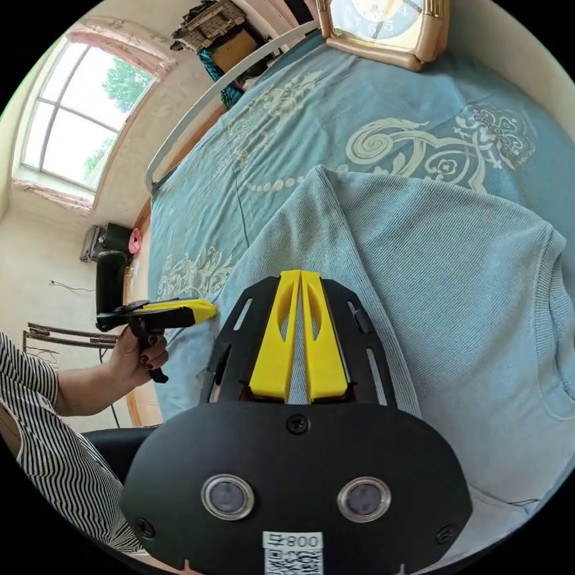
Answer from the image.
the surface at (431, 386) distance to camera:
12.0 cm
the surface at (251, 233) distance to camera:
27.0 cm
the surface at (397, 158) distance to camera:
16.0 cm
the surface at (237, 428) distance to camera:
4.5 cm
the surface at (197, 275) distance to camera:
33.9 cm
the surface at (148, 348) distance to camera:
24.0 cm
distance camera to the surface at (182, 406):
32.0 cm
